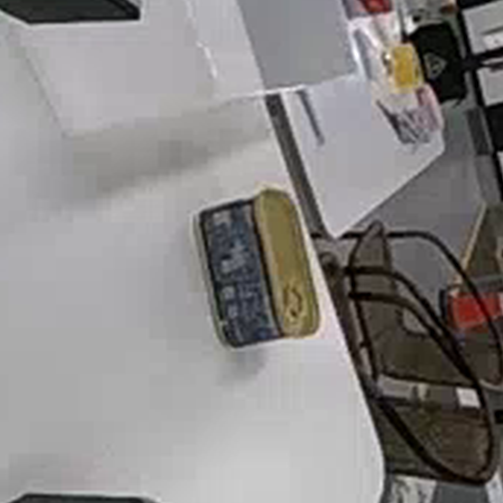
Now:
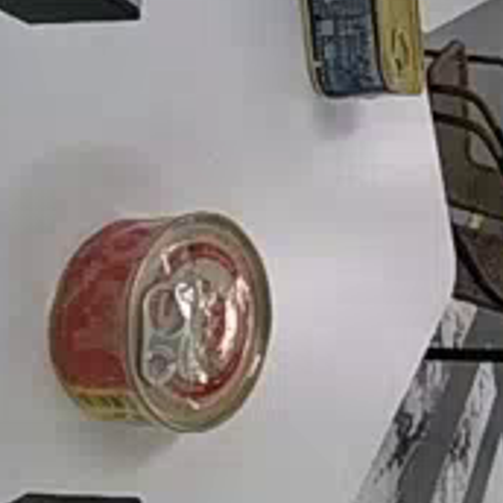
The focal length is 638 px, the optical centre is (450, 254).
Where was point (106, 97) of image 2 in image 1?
[33, 414]
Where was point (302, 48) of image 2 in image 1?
[208, 312]
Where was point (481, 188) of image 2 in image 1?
[418, 357]
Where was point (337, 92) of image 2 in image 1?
[243, 342]
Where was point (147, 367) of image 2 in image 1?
out of view
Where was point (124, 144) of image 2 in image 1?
[49, 449]
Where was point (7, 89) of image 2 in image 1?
out of view
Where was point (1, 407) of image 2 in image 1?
out of view
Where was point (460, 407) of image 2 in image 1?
out of view
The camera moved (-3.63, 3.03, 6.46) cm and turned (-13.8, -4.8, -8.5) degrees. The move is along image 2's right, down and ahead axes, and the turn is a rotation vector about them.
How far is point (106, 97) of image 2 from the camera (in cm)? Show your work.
Same point in image 1: (33, 414)
Lens distortion: too large to triangulate
Depth ≈ 21.9 cm
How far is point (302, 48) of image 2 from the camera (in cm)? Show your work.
Same point in image 1: (208, 312)
Lens distortion: small
With the camera's turn undone = (208, 312) rotated by (13.8, 4.8, 8.5) degrees = (270, 126)
Shift in y = 126 − 48 = 78 px
Pixels from centre = 126 − 254 = -128 px
Depth = (focal length × move down − pixels from centre × move ahead) ÷ shift = (638 × 3.03 − (-128) × 6.46) ÷ 78 = (1933.14 − (-826.88)) ÷ 78 = 2760.02 ÷ 78 = 35.4 cm
